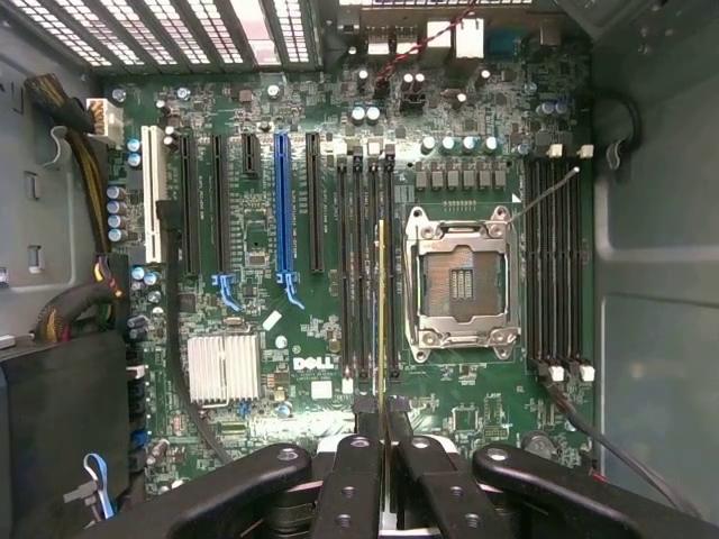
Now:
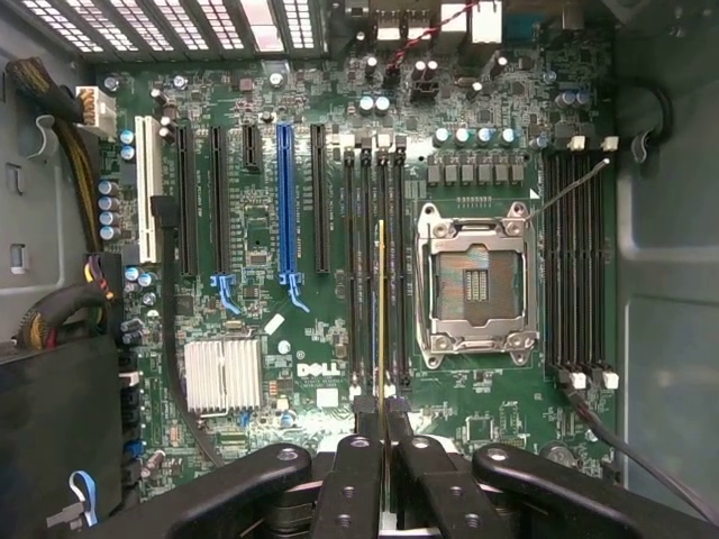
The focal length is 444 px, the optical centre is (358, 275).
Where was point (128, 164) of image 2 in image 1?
[135, 170]
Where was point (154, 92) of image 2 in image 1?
[159, 103]
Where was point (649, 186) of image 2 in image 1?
[624, 191]
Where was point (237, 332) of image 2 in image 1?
[237, 328]
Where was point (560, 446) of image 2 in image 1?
[540, 435]
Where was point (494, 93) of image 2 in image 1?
[479, 104]
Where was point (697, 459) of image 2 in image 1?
[662, 445]
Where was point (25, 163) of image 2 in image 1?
[40, 170]
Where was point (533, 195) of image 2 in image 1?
[515, 199]
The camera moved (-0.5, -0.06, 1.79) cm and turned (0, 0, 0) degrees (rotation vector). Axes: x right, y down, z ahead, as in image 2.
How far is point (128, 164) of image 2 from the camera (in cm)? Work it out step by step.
In image 1: (135, 170)
Lens distortion: small
Corrected for the turn = (135, 170) rotated by (0, 0, 0) degrees = (135, 170)
Parallax in x = 135 - 128 = 7 px, too small to triangulate
Depth: about 26.6 cm
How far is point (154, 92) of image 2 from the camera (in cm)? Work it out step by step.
In image 1: (159, 103)
Lens distortion: small
Corrected for the turn = (159, 103) rotated by (0, 0, 0) degrees = (159, 103)
Parallax in y = 103 - 92 = 11 px
Pixels from centre = 103 - 275 = -172 px
Depth = (focal length * move down - pixels from centre * move ahead) / parallax = (444 * (-0.06) - (-172) * 1.79) / 11 = (-26.64 - (-307.88)) / 11 = 281.24 / 11 = 25.6 cm
